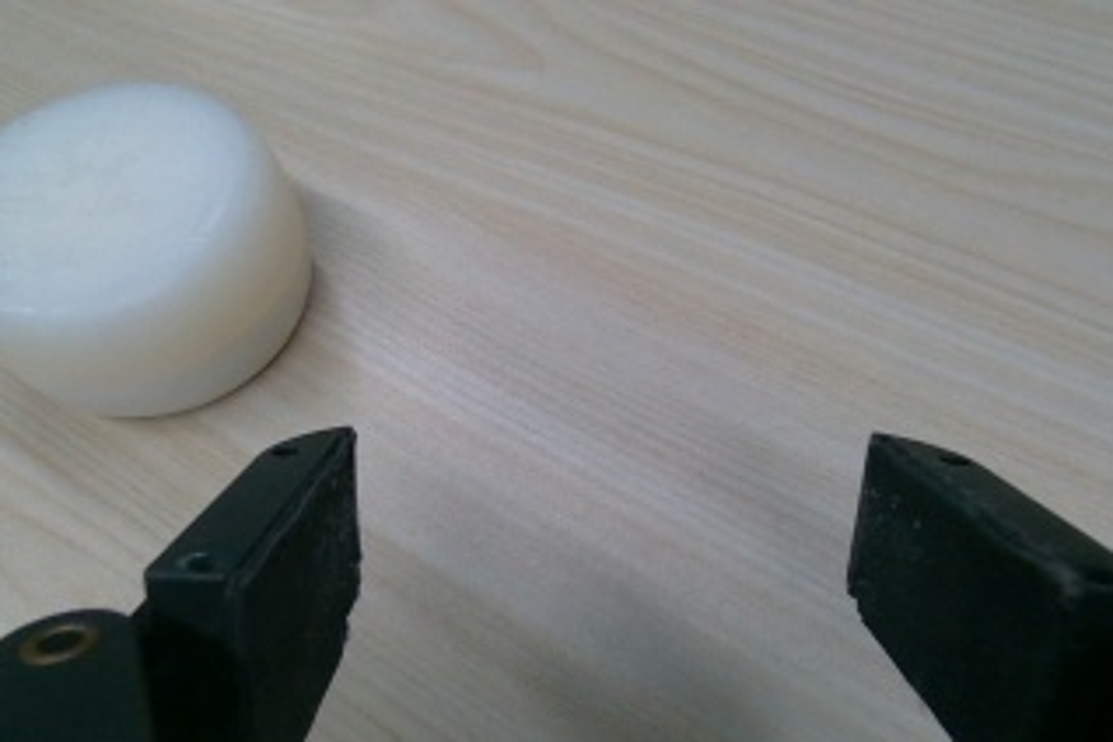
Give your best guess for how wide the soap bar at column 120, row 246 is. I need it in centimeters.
6.3
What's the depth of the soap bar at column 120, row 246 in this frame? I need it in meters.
0.134
